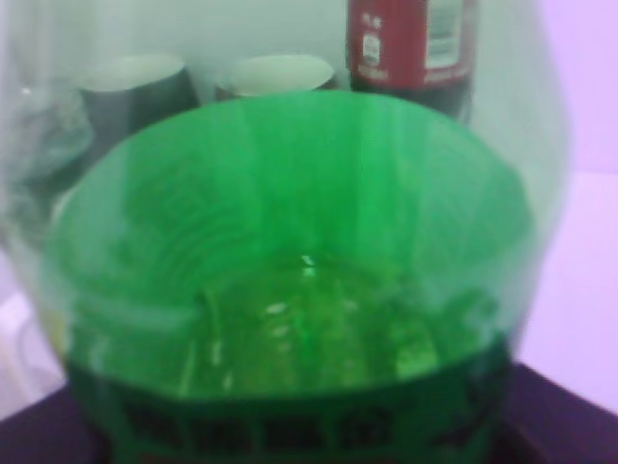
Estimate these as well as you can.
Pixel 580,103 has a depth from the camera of 39.3 cm.
